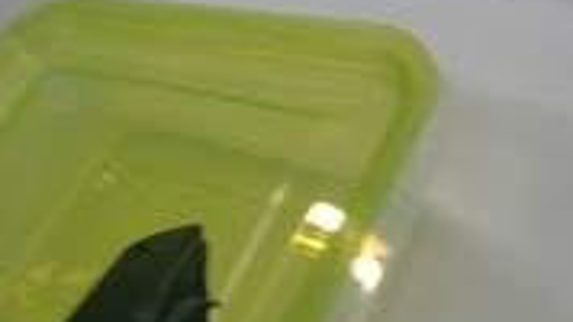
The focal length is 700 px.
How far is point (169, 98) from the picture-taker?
0.851 ft

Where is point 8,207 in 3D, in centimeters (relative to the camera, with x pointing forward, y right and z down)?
(25.8, -9.9, 1.7)

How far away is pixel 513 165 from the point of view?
0.190m

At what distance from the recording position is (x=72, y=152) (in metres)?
0.263

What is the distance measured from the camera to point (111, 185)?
0.246 meters

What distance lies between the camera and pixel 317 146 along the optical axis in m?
0.220

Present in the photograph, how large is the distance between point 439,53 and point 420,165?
0.146ft

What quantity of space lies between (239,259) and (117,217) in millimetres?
52

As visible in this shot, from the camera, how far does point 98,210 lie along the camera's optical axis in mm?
242

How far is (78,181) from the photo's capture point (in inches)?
9.97

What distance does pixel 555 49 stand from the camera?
0.209 metres

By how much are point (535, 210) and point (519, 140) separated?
24 millimetres

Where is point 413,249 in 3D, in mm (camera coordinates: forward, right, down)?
(188, 35, 24)

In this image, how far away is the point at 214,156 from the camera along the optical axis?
23.5 cm

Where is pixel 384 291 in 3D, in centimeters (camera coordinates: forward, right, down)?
(18.4, 2.7, 3.5)
